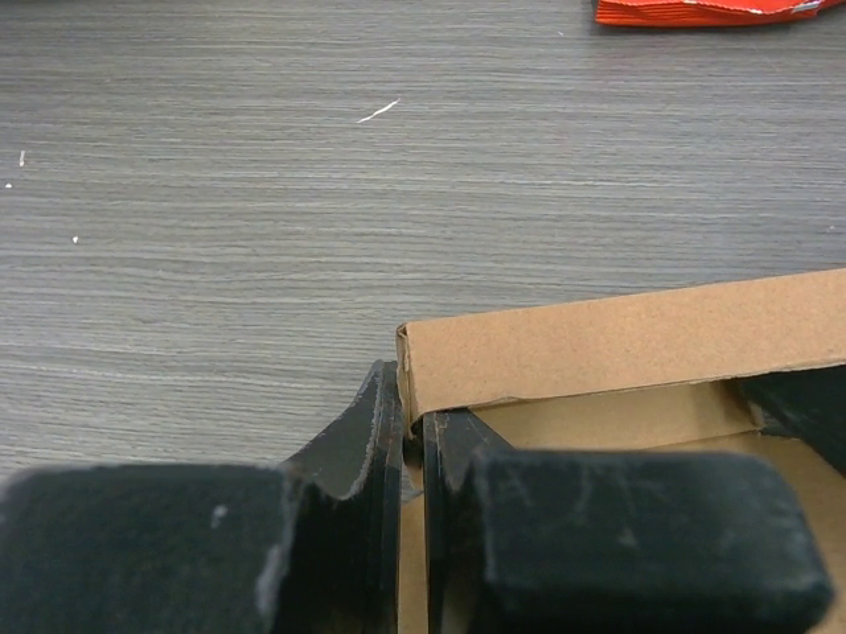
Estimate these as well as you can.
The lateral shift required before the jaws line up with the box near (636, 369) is 5 centimetres to the right.
